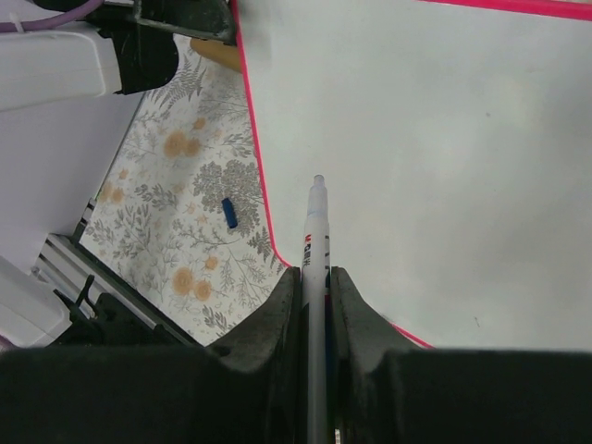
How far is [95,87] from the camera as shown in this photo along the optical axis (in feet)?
1.22

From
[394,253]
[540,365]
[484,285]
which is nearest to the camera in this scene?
[540,365]

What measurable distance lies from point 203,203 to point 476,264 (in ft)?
1.34

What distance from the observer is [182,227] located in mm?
599

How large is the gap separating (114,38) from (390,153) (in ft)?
0.88

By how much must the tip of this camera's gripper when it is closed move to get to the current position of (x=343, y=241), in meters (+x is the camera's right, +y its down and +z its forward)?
(0.038, -0.001, 0.228)

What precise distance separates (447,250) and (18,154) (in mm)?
699

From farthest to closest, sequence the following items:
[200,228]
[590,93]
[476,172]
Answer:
[200,228]
[476,172]
[590,93]

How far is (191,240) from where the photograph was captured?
1.921ft

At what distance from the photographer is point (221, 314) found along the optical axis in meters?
0.53

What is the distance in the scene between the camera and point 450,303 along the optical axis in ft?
1.05

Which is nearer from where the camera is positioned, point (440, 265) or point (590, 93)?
point (590, 93)

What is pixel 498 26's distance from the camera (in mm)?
185

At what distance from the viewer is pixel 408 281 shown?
0.34 metres

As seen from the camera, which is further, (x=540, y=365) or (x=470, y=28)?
(x=470, y=28)

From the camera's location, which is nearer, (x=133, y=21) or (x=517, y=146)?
(x=517, y=146)

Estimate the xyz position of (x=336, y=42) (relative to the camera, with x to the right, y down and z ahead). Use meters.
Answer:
(0.027, -0.119, 0.265)

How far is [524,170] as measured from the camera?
0.22 m

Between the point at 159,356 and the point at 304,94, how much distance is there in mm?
300

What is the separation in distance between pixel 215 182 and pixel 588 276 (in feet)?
1.53

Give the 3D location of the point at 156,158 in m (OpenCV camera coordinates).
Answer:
(-0.224, -0.102, 0.659)

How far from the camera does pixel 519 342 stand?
29.3 centimetres

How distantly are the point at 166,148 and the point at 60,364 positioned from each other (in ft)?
2.17

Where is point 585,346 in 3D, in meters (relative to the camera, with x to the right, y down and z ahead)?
(0.196, 0.084, 0.256)

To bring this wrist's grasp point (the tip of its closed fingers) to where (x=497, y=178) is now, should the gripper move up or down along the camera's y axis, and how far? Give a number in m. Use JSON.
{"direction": "up", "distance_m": 0.046}

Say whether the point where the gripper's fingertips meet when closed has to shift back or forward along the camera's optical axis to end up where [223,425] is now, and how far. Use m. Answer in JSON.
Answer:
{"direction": "back", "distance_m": 0.118}

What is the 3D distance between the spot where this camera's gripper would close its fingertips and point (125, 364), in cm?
12.0
